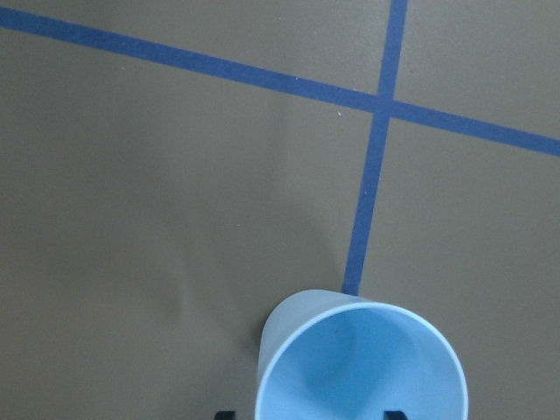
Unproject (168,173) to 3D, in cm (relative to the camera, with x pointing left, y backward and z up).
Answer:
(5.9, -21.3, 2.0)

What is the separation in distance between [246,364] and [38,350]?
106 millimetres

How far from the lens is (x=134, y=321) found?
211 millimetres

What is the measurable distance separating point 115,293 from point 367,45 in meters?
0.192

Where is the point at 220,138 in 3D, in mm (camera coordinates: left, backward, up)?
(32, -217, 39)

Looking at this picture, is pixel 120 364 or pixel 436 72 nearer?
pixel 120 364

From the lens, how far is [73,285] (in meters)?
0.207

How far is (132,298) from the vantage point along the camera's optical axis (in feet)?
0.692

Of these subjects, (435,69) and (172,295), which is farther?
(435,69)

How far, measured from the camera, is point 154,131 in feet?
0.695

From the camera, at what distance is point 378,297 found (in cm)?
23.0

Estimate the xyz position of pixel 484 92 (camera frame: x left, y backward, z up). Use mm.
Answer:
(-120, -239, 70)

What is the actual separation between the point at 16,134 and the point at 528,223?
0.946ft

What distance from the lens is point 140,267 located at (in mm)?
211

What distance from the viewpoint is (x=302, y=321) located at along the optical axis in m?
0.160

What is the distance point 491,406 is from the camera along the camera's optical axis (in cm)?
24.1

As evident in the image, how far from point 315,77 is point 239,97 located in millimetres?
44

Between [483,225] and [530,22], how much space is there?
12.6 cm

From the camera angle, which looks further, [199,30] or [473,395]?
[473,395]

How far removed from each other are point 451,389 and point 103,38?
22.9cm

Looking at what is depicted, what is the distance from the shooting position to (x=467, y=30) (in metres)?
0.237
